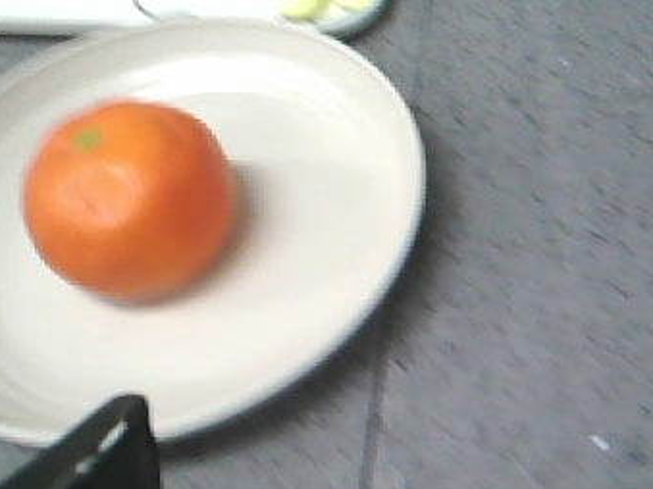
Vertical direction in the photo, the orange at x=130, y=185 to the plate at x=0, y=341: down.
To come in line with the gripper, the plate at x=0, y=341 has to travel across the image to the right.
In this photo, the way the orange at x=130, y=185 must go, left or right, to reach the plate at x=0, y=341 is left.
